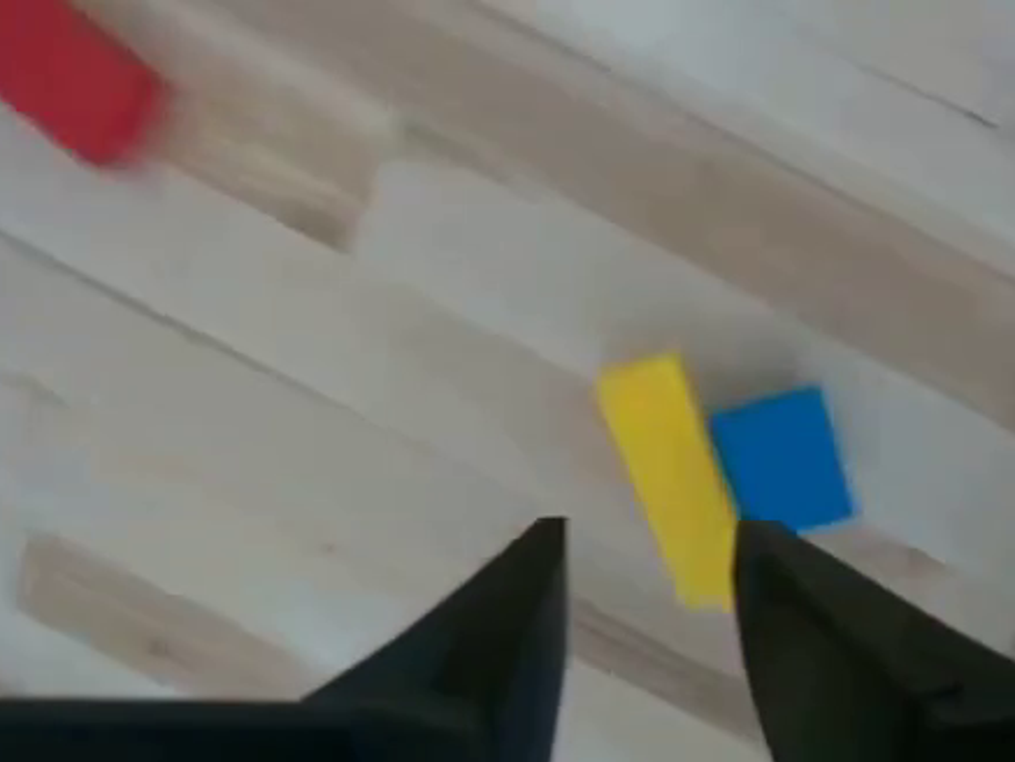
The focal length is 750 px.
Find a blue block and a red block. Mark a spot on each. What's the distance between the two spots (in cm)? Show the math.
Blue block: pixel (772, 433), depth ~ 20.8 cm
Red block: pixel (59, 70), depth ~ 20.8 cm
Gap across the image ~ 22.4 cm
Depth gap = 20.8 - 20.8 = 0.0 cm
Total distance = sqrt(gap across the image**2 + depth gap**2) = sqrt(22.4**2 + 0.0**2) = 22.4 cm
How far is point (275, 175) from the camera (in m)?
0.224
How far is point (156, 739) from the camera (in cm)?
3.4
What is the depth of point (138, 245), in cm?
23.5
